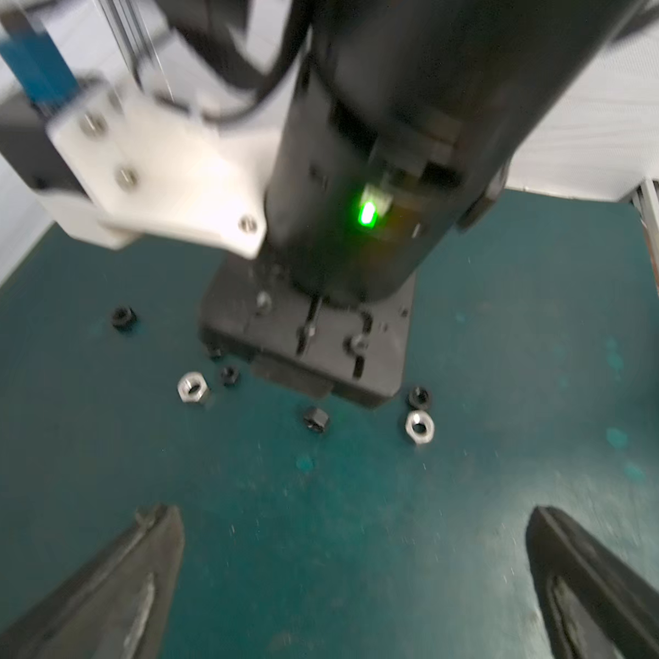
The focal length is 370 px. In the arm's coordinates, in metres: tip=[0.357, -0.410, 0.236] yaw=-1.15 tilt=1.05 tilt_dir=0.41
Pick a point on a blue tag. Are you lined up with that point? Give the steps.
Blue tag: at (30, 69)
Spot straight below the gripper: (351, 559)
Error right in the picture ≈ -0.086 m
Error up in the picture ≈ 0.094 m
Picture right, in the arm's axes = (cos(yaw), sin(yaw)) = (cos(-1.15), sin(-1.15)) = (0.408, -0.913)
Picture up, in the arm's axes = (-sin(yaw), cos(yaw)) = (0.913, 0.408)
Move = error right × picture right + error up × picture up = -0.086 × (0.408, -0.913) + 0.094 × (0.913, 0.408) = (0.051, 0.117) m
Target = tip + move = (0.357, -0.410) + (0.051, 0.117) = (0.408, -0.293) m
Distance to move = √(0.051² + 0.117²) = 0.128 m
Lined up (within 0.02 m)? 0.128 ≥ 0.02, so no
